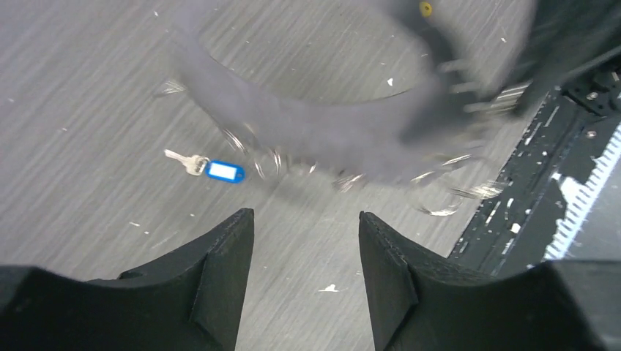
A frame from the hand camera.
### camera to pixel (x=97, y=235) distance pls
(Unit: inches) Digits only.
14.5

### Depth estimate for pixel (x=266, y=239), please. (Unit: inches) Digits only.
15.1

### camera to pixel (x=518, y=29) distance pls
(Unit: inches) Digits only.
17.9

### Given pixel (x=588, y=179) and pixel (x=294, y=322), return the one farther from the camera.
pixel (x=588, y=179)

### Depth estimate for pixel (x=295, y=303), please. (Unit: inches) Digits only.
14.8

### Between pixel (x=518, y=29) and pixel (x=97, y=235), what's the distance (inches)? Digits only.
24.7

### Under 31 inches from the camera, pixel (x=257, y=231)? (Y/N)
Y

